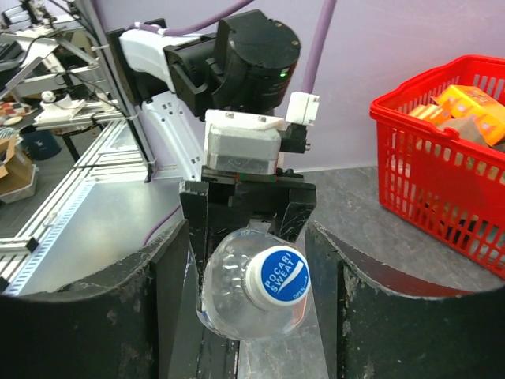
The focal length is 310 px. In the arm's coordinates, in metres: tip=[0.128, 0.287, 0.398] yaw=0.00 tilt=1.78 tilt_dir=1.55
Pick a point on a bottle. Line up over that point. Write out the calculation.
Bottle: at (255, 298)
Where the gripper would land: (251, 254)
Offset right in the image ~ 0.000 m
Offset up in the image ~ -0.017 m
Image right, in the arm's axes = (cos(yaw), sin(yaw)) = (cos(0.00), sin(0.00)) = (1.000, 0.000)
Image up, in the arm's axes = (-sin(yaw), cos(yaw)) = (0.000, 1.000)
Move = offset right * image right + offset up * image up = 0.000 * (1.000, 0.000) + (-0.017) * (0.000, 1.000) = (0.000, -0.017) m
Goal = tip + move = (0.128, 0.287) + (0.000, -0.017) = (0.128, 0.270) m
Distance to move = sqrt(0.000**2 + (-0.017)**2) = 0.017 m
Lined up to begin with (within 0.02 m)? 0.017 < 0.02, so yes
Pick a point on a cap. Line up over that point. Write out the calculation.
Cap: at (278, 278)
Where the gripper would land: (251, 254)
Offset right in the image ~ 0.012 m
Offset up in the image ~ -0.015 m
Image right, in the arm's axes = (cos(yaw), sin(yaw)) = (cos(0.00), sin(0.00)) = (1.000, 0.000)
Image up, in the arm's axes = (-sin(yaw), cos(yaw)) = (0.000, 1.000)
Move = offset right * image right + offset up * image up = 0.012 * (1.000, 0.000) + (-0.015) * (0.000, 1.000) = (0.012, -0.015) m
Goal = tip + move = (0.128, 0.287) + (0.012, -0.015) = (0.140, 0.272) m
Distance to move = sqrt(0.012**2 + (-0.015)**2) = 0.019 m
Lined up to begin with (within 0.02 m)? 0.019 < 0.02, so yes
